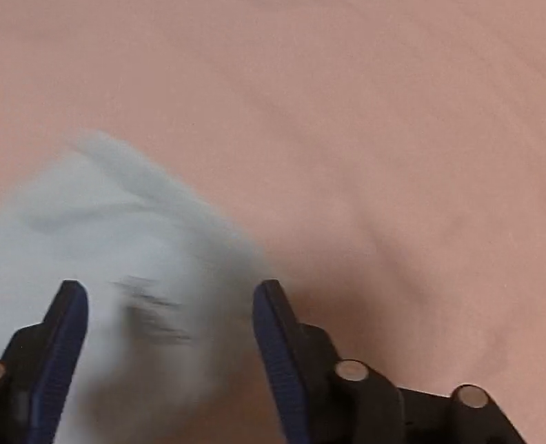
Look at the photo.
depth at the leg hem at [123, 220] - 16.9 centimetres
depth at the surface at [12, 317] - 15.1 centimetres
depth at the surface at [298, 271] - 15.7 centimetres
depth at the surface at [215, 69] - 20.3 centimetres
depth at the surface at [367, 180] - 17.2 centimetres
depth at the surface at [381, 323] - 14.8 centimetres
